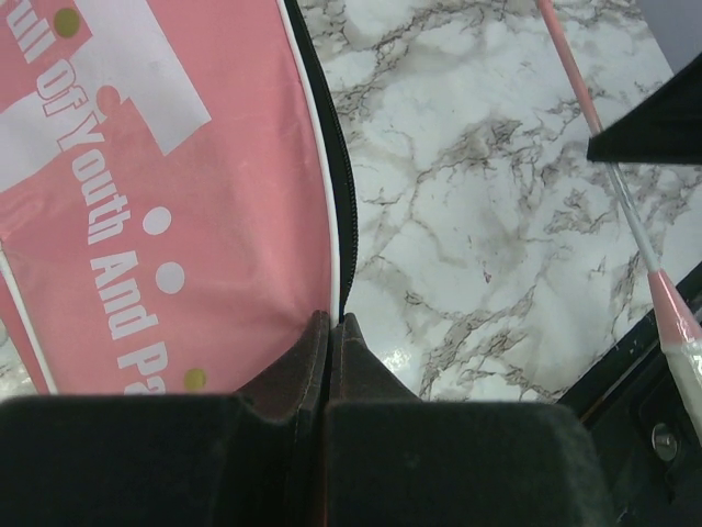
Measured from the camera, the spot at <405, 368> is 28 cm away.
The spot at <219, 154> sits 16 cm from the camera.
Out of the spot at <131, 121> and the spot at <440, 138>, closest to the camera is the spot at <131, 121>.
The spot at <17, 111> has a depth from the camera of 17 cm.
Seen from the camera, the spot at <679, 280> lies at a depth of 42 cm.
